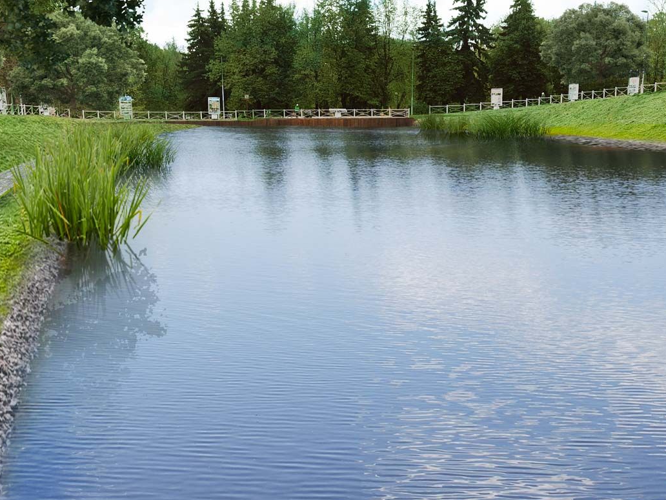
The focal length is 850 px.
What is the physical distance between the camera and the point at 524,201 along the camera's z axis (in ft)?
64.9

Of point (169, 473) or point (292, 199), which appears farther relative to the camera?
point (292, 199)

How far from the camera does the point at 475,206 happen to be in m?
19.1

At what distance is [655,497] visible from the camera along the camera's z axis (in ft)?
17.2

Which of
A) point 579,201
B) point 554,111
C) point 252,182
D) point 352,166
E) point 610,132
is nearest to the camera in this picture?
point 579,201

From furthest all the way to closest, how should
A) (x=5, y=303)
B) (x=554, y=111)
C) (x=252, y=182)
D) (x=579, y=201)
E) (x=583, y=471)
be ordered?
(x=554, y=111), (x=252, y=182), (x=579, y=201), (x=5, y=303), (x=583, y=471)

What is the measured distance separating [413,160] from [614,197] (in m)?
14.1

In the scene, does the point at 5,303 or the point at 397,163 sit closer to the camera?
the point at 5,303

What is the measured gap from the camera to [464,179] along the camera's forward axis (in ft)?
82.7

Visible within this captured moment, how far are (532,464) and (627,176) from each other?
69.6ft

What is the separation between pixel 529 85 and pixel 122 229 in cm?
7074

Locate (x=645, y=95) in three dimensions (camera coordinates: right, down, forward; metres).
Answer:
(19.18, -9.47, 51.03)

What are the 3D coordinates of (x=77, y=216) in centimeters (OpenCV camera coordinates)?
(-385, -51, 1303)

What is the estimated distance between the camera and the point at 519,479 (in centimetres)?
554

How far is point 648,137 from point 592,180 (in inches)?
742

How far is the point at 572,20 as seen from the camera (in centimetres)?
7249

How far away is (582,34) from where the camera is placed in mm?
71366

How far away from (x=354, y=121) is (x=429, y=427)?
232 feet

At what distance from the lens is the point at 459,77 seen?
79.0 metres

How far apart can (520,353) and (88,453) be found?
165 inches

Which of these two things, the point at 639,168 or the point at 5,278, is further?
the point at 639,168

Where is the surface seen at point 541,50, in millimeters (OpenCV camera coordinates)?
(18659, -17846, 74780)

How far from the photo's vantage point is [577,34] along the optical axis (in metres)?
71.9
